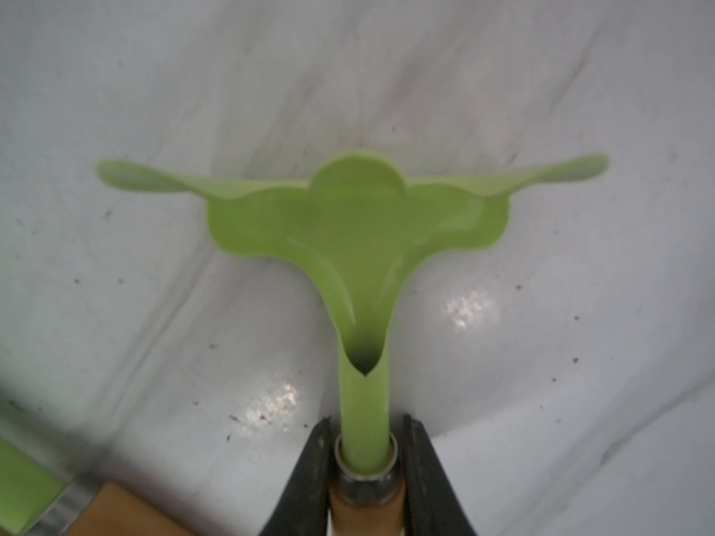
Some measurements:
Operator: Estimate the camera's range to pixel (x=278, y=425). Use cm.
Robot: 9.4 cm
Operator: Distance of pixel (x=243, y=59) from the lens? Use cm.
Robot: 6.5 cm
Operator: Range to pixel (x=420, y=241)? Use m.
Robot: 0.070 m
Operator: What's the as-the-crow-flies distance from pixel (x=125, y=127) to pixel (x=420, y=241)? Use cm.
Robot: 7.1 cm
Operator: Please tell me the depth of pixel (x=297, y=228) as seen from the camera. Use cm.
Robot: 7.1 cm
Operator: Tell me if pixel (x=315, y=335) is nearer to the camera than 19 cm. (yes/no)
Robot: yes
